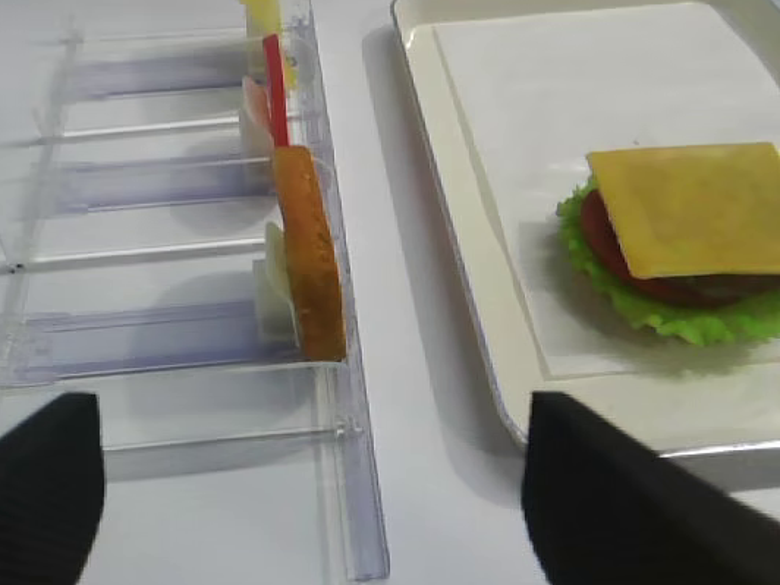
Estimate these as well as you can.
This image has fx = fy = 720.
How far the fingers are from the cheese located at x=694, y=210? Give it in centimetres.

28.0 cm from the fingertips.

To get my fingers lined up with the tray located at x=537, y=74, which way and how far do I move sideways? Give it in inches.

For the tray located at x=537, y=74: 6.0 in to the right.

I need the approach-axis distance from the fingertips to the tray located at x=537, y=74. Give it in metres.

0.393 m or so.

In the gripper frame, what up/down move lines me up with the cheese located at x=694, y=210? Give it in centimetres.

The TCP, moving up or down in the gripper frame to center on the cheese located at x=694, y=210, needs to go 2.3 cm down.

